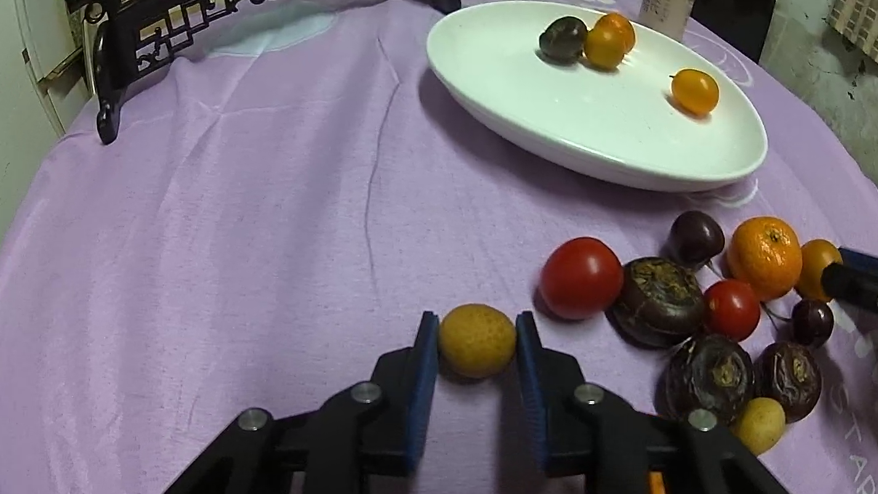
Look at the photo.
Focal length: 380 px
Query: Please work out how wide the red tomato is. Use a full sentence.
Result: The real-world width of the red tomato is close to 0.034 metres.
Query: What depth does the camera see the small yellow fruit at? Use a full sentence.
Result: The estimated depth of the small yellow fruit from the camera is 0.110 metres.
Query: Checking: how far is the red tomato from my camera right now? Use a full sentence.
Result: From the look of it, the red tomato is 0.129 metres from the camera.
